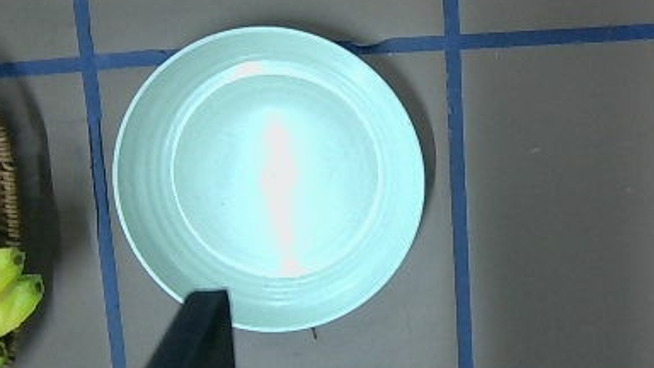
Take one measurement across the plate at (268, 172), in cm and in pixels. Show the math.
Real size ≈ 19.7 cm
Edge pixels: (128, 111), (409, 243)
Apparent size = √((409 - 128)² + (243 - 111)²) = 310 px
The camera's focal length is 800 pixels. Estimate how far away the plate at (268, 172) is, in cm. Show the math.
Distance from the camera = focal length × real size / apparent size = 800 × 19.7 / 310 = 50.8 cm
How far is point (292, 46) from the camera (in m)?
0.50
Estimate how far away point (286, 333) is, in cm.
54.1
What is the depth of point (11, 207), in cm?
50.2
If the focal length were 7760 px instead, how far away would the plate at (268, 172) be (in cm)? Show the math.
Distance from the camera = focal length × real size / apparent size = 7760 × 19.7 / 310 = 493.1 cm
